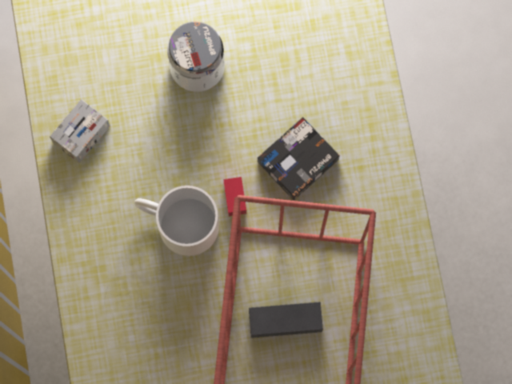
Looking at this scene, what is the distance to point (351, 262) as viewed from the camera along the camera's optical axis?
7.024ft

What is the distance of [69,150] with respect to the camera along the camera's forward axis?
7.015 feet

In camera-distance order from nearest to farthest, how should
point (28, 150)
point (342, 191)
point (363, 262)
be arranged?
point (363, 262)
point (342, 191)
point (28, 150)

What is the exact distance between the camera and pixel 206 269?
2138 mm

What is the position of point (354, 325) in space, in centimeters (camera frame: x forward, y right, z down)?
(211.3, 13.6, 18.5)

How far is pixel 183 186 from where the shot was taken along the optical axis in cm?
208.6

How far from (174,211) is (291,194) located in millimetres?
168

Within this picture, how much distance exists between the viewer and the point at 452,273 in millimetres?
2790

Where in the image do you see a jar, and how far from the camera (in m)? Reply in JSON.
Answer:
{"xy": [196, 56], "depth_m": 2.105}

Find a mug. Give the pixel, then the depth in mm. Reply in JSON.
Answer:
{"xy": [185, 219], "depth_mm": 2150}

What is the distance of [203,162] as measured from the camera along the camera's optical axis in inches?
85.50

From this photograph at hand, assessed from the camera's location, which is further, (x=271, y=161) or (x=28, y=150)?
(x=28, y=150)

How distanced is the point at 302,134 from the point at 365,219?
0.493ft

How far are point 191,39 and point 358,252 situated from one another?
37.7cm

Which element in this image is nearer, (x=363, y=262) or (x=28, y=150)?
(x=363, y=262)

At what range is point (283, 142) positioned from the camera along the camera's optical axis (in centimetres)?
214.9

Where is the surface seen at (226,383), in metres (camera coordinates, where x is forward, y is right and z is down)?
(2.104, -0.041, 0.265)

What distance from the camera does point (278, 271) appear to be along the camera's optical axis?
7.014 feet

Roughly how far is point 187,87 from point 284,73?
143 millimetres
